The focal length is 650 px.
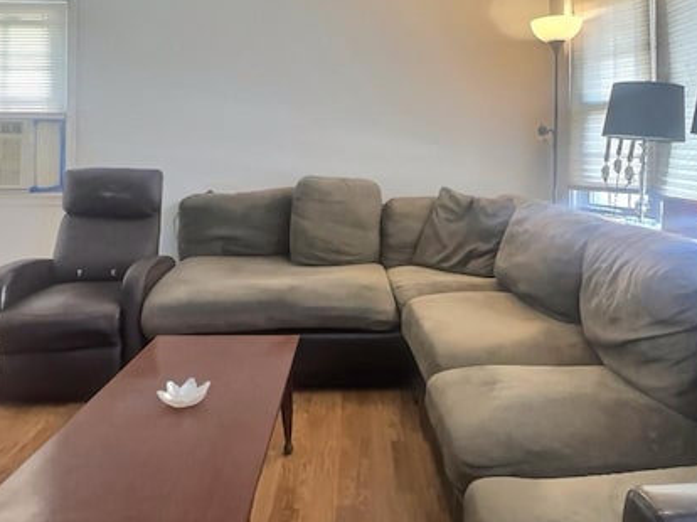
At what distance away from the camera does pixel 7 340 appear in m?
2.85

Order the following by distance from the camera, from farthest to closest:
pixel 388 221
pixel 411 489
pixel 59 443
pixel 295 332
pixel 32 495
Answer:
pixel 388 221 > pixel 295 332 > pixel 411 489 > pixel 59 443 > pixel 32 495

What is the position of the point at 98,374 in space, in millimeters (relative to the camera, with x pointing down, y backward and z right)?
(489, -2886, -1081)

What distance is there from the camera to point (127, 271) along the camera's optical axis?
327cm

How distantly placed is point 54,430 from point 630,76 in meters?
3.15

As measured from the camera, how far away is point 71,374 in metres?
2.87

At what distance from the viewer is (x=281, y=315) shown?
295 centimetres

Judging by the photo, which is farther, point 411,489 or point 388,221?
point 388,221

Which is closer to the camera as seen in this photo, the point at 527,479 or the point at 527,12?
the point at 527,479

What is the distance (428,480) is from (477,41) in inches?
114

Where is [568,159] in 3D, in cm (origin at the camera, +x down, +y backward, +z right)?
(-63, -395, 137)

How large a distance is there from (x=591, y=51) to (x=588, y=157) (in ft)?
1.99

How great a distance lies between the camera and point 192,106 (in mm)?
4097

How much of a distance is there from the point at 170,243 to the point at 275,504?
249cm

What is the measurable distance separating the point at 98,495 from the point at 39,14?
3674 millimetres

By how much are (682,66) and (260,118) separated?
243 cm

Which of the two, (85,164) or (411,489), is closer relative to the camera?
(411,489)

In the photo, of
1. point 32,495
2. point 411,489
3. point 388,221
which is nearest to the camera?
point 32,495

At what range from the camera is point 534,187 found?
4168 mm

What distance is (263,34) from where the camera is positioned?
4.05 metres

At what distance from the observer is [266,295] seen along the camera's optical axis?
2.97 meters

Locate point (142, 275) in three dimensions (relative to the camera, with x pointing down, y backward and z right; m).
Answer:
(0.06, -3.03, -0.95)

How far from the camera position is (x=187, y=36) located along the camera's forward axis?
13.3ft
